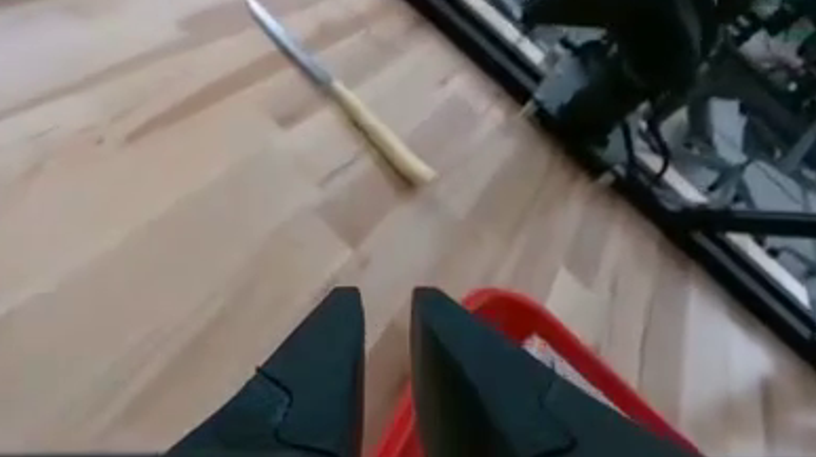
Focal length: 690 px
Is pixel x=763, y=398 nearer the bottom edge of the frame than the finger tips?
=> yes
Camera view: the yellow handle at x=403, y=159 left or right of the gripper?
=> right
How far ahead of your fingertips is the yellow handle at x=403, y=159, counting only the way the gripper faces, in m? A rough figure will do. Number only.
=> 0.40
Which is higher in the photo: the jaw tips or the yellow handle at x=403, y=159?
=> the yellow handle at x=403, y=159
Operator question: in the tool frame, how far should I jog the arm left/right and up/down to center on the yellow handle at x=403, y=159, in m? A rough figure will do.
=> right 0.04, down 0.09
